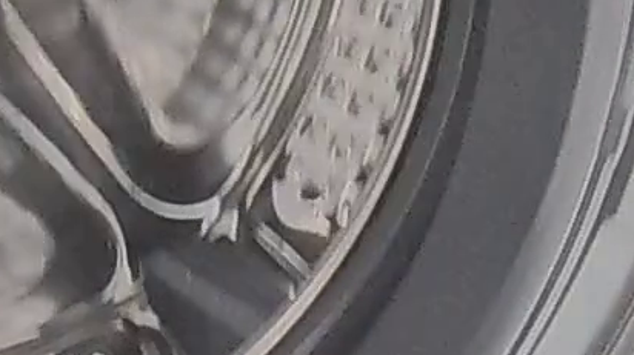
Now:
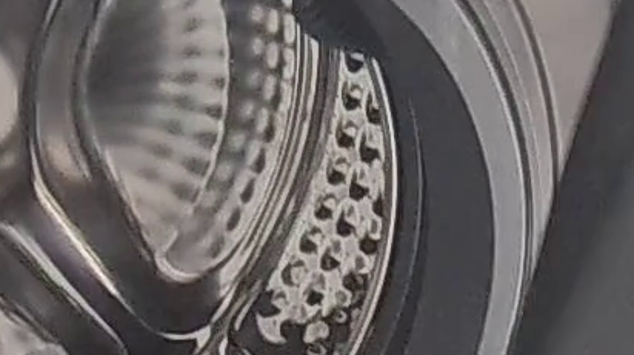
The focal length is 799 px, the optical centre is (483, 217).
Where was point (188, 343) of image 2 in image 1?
[193, 221]
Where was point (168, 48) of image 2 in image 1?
out of view
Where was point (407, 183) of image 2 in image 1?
out of view
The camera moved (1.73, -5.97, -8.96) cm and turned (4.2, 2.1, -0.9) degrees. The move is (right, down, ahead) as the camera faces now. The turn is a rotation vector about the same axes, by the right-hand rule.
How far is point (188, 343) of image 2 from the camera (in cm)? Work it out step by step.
Match in image 1: (193, 221)
Lens distortion: too large to triangulate
Depth by eye ≈ 56.9 cm
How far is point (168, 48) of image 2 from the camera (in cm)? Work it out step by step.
Match in image 1: out of view, so can't triangulate
Depth by eye ≈ 49.7 cm
